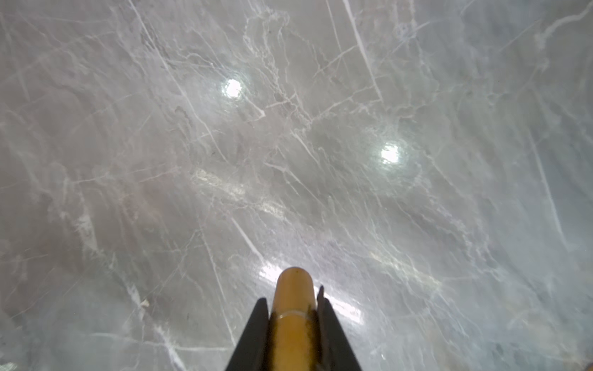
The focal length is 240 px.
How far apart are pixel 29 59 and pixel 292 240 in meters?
0.21

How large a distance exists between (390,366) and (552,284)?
0.343 feet

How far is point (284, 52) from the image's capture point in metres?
0.14

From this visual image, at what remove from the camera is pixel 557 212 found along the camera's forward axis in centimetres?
13.4

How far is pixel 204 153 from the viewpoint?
0.15 metres

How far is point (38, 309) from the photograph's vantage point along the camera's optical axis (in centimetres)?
18.9

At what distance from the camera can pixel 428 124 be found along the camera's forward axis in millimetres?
135

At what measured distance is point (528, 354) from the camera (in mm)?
149

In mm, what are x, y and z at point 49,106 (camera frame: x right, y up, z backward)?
(-171, 51, -161)

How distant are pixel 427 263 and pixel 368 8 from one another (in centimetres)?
14.2

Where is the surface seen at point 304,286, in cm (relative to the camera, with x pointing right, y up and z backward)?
(0.3, -3.7, -9.7)

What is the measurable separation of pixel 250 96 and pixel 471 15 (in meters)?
0.13

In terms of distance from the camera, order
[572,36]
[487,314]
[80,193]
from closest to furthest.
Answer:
1. [572,36]
2. [487,314]
3. [80,193]

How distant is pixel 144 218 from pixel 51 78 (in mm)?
109

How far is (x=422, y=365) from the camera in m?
0.16

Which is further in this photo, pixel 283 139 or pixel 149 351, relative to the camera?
pixel 149 351

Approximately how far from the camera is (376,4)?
12.8 centimetres

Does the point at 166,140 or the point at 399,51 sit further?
the point at 166,140

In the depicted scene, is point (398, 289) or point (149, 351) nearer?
point (398, 289)

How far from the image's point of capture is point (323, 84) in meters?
0.14

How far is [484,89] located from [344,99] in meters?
0.07

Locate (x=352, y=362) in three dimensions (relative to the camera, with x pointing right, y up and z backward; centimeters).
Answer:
(1.5, -4.4, -6.6)

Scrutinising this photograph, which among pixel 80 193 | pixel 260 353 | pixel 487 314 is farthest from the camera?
pixel 80 193
